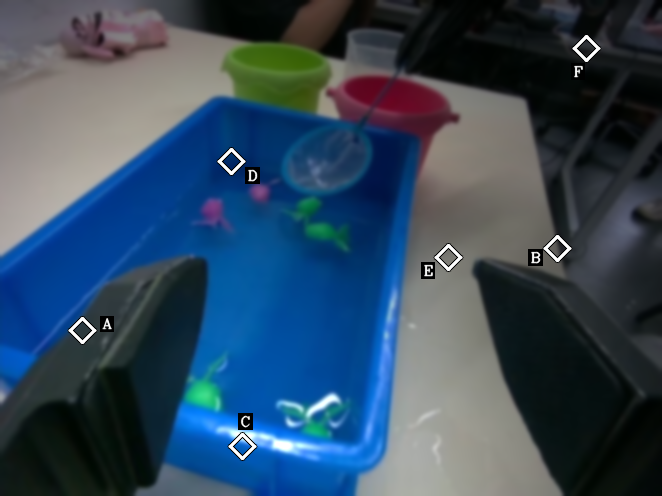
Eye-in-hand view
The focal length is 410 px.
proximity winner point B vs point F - point B
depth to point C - 14.6 centimeters
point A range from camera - 6.1 centimeters
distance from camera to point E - 35.4 centimeters
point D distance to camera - 39.8 centimeters
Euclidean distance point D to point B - 33.2 centimeters
